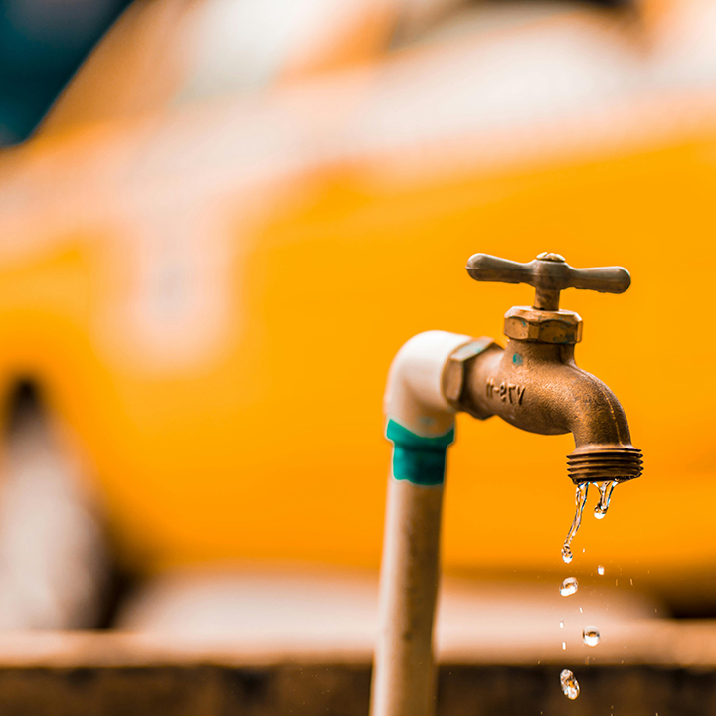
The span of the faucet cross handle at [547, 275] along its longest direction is 0.057 m.
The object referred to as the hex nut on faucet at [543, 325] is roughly 0.027 m long.
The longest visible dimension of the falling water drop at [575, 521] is 0.028 m.
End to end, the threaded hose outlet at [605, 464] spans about 0.024 m.
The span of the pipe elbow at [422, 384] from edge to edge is 0.030 m.
